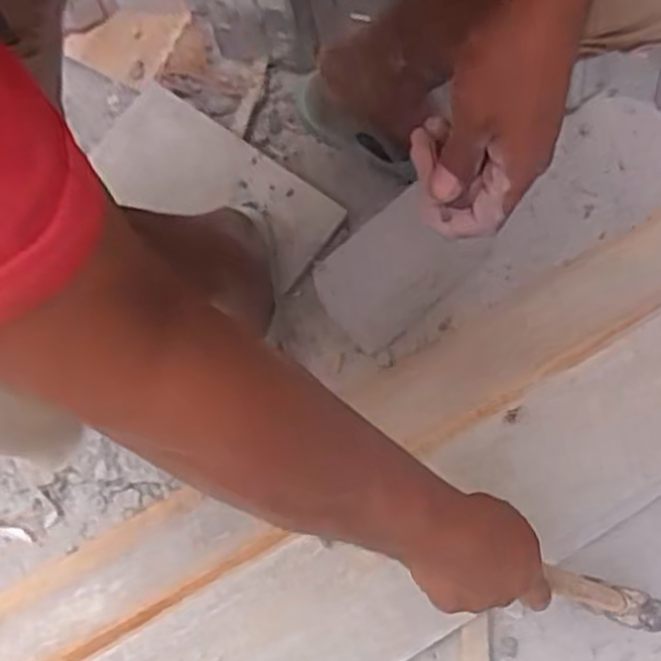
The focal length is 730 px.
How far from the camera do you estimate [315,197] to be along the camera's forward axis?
931 mm

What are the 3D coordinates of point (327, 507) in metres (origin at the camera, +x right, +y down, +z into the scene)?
(0.000, 0.091, 0.376)

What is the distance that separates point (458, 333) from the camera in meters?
0.807

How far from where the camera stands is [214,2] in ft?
3.335

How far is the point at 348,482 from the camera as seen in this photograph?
1.271ft

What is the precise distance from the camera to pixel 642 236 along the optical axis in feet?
2.541

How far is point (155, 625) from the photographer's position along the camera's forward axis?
2.087ft

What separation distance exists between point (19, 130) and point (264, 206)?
66.1 cm

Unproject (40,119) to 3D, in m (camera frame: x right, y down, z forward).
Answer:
(-0.088, -0.063, 0.285)

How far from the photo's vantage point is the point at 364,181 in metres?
0.928

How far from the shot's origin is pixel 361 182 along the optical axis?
0.929m

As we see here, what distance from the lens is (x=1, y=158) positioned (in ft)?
0.877

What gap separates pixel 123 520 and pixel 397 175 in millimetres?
488

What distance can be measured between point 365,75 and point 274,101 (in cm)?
23.7

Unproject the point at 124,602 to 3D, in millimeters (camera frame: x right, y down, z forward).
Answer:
(-178, 245, 675)
